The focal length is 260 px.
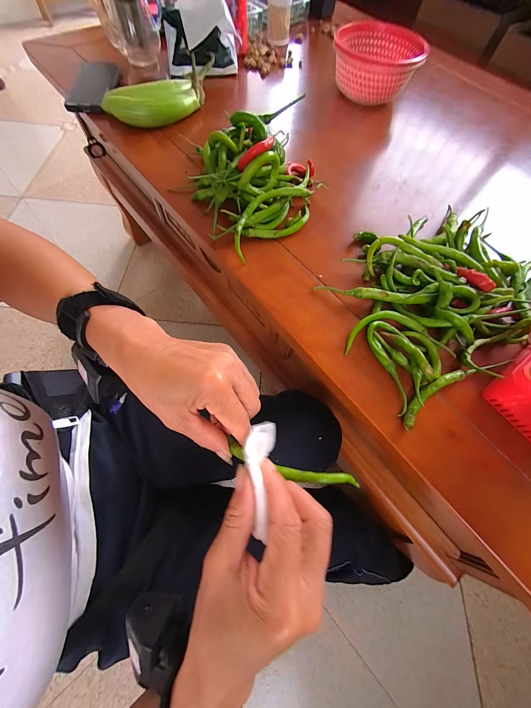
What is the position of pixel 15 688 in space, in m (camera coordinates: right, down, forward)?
(-0.155, 0.208, 0.159)

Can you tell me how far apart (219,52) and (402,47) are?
38.3 cm

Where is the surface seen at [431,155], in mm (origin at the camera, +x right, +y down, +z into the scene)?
(318, -380, 489)

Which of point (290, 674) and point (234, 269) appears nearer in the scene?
point (234, 269)

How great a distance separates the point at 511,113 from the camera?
55.2 cm

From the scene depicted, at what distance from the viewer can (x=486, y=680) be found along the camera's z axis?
60.6 centimetres

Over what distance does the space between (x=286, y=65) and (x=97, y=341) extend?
2.636 ft

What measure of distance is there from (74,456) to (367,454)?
1.400 ft

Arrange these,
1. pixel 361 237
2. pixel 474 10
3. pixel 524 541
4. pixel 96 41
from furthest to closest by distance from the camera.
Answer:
pixel 474 10
pixel 96 41
pixel 361 237
pixel 524 541

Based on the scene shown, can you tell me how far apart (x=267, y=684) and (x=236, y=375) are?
0.897 metres

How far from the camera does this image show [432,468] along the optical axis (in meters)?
0.260

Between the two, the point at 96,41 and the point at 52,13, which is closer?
the point at 96,41

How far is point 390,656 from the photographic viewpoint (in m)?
0.627

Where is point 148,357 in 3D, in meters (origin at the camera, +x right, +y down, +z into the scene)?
(-0.085, 0.003, 0.187)

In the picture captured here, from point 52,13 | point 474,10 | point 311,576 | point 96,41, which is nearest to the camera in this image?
point 311,576

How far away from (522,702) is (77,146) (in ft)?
8.115

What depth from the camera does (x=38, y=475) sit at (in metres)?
0.210

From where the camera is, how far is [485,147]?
1.645 ft

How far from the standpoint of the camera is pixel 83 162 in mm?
1220

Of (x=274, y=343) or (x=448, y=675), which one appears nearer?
(x=274, y=343)

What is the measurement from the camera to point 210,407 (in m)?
0.178

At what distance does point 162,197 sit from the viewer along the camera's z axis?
16.37 inches

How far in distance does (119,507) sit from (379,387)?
341mm
